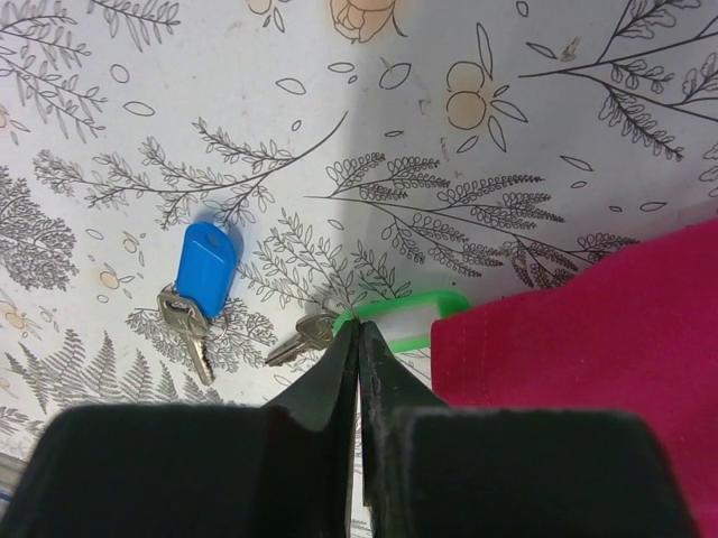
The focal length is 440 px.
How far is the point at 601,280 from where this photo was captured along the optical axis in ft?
0.385

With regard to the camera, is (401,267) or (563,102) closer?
(563,102)

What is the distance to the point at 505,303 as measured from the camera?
13.6cm

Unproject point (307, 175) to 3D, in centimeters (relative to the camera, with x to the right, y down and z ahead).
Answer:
(-1.8, -3.2, 14.0)

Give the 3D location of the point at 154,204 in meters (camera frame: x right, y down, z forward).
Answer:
(-0.078, -0.026, 0.163)

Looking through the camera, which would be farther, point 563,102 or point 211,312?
point 211,312

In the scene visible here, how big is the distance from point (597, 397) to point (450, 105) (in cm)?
9.0

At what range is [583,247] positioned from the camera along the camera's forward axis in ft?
0.424

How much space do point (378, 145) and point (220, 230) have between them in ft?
0.208

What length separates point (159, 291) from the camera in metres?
0.186

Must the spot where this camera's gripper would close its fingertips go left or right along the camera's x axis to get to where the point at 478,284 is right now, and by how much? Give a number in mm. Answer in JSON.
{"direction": "right", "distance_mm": 39}

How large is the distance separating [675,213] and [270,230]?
0.404ft

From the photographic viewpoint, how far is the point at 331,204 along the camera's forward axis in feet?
0.472

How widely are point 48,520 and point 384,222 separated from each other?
0.396ft

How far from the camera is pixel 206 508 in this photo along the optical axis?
3.0cm

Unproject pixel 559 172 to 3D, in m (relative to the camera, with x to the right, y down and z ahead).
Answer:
(0.054, -0.028, 0.120)

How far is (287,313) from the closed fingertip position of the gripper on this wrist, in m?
0.038

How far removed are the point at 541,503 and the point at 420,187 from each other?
112 millimetres

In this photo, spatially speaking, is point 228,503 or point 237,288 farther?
point 237,288

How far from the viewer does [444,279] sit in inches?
5.79

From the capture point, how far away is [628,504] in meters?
0.030

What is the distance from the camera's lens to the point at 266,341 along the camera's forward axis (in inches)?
7.27

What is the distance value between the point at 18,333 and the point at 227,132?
0.604ft

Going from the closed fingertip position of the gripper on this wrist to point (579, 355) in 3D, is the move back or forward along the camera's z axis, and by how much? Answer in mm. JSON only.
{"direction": "back", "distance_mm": 31}

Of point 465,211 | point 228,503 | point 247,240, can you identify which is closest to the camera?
point 228,503

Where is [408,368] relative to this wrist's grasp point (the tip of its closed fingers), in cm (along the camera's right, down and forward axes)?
(1.9, 1.8, 2.3)

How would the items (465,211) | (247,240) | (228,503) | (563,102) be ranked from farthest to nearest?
(247,240)
(465,211)
(563,102)
(228,503)
